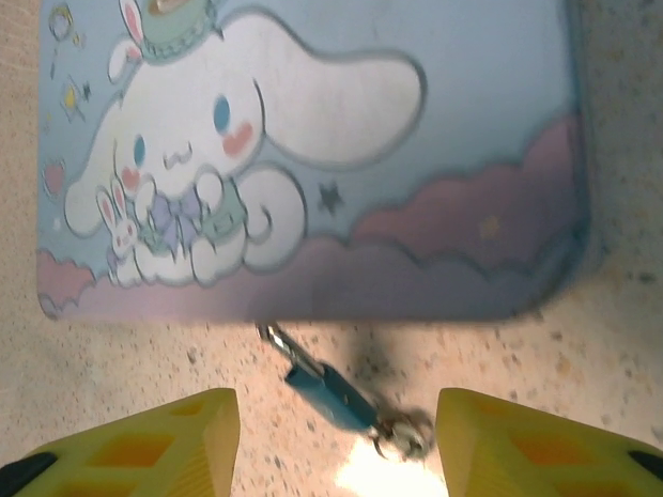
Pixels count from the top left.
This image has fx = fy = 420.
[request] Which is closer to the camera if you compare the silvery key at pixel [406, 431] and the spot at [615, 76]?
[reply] The spot at [615, 76].
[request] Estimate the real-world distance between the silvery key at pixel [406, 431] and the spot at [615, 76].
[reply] Approximately 12.3 cm.
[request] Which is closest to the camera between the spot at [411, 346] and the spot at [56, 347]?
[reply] The spot at [411, 346].
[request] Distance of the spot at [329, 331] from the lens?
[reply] Approximately 16.5 cm.
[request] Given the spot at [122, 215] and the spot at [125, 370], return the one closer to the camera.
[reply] The spot at [122, 215].
